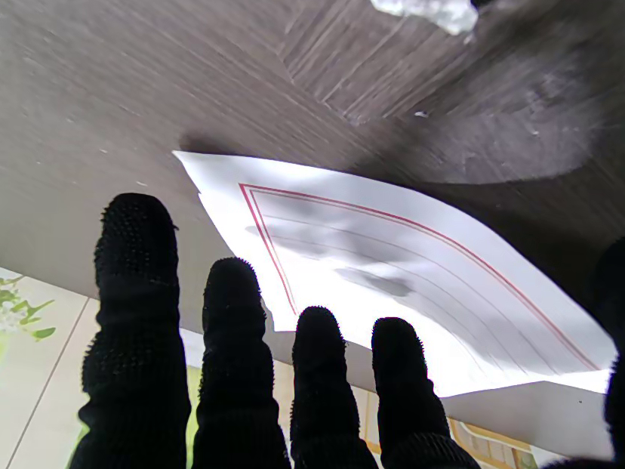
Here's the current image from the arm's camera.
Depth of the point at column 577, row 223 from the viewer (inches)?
~4.2 in.
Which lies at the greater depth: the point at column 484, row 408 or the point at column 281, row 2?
The point at column 484, row 408.
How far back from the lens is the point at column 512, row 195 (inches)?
~4.1 in.
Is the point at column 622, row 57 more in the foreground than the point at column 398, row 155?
Yes.
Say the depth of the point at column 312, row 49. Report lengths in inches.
~3.1 in.
